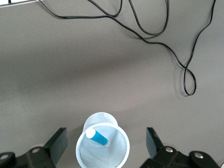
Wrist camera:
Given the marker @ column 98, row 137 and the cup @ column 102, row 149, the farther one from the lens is the cup.
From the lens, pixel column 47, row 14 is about 12.1 inches away.
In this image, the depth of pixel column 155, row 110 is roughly 13.7 inches.
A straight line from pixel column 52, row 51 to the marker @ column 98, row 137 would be 8.5 inches long.
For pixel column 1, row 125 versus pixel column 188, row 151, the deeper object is pixel column 188, row 151.
